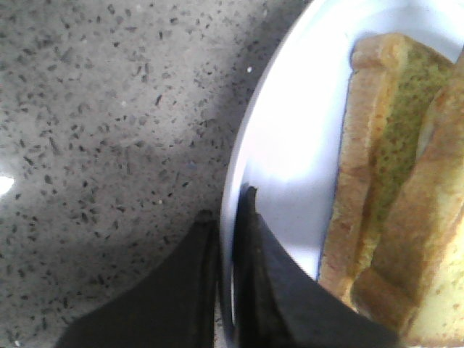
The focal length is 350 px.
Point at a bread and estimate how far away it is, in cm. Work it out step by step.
Pixel: (399, 74)
Endpoints: (320, 266), (410, 38)
Size in the image = √((410 - 320)² + (266 - 38)²) = 245 px
Physical size ≈ 9.7 cm
Distance = focal length × physical size / size in the image = 350 × 9.7 / 245 = 13.9 cm
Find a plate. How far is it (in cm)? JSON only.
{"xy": [287, 143], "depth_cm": 14.1}
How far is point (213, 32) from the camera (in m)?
0.13
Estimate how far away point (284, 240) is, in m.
0.14
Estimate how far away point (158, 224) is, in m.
0.13
